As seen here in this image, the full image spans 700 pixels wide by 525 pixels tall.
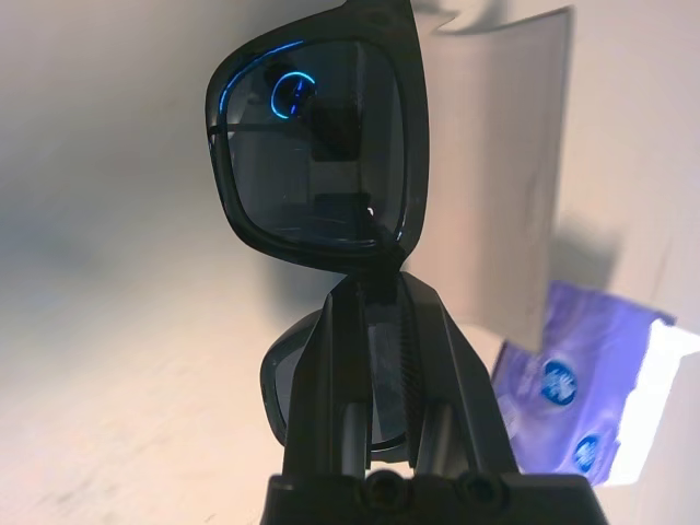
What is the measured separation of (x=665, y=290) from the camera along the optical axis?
371mm

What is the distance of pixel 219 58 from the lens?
0.148 m

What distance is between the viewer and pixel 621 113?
280mm

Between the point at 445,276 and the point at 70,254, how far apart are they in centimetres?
16.7

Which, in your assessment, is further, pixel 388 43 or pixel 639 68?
pixel 639 68

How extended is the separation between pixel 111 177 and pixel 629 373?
26.5 cm

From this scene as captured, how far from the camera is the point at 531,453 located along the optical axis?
26.1 cm

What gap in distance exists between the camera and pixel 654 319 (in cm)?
22.9

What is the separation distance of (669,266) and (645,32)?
0.198m

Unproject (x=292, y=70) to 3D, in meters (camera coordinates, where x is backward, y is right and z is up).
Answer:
(-0.110, -0.013, 0.049)

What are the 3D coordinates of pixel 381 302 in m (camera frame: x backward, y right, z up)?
(-0.118, 0.011, -0.011)

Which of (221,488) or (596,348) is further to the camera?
(596,348)

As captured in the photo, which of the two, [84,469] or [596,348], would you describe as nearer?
[84,469]

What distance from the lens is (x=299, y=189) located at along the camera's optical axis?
0.374 ft

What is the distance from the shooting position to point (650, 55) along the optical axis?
28.3cm

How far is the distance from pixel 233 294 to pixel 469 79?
0.485ft

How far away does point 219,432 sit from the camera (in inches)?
7.12

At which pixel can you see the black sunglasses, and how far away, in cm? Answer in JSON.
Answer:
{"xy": [312, 152], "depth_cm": 11.3}
